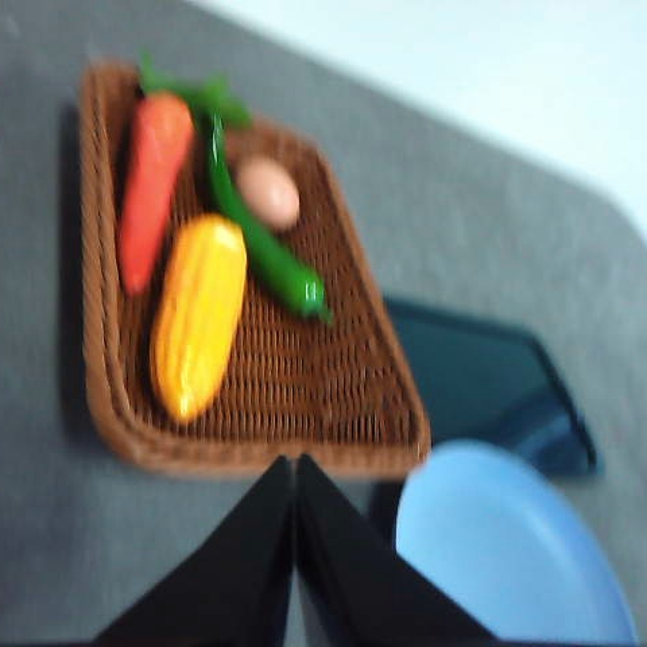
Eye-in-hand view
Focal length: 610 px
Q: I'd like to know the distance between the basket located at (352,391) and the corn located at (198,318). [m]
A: 0.118 m
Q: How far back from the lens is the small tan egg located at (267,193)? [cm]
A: 45.0 cm
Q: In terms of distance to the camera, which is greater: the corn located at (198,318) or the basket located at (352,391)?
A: the basket
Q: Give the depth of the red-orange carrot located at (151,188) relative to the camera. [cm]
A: 37.4 cm
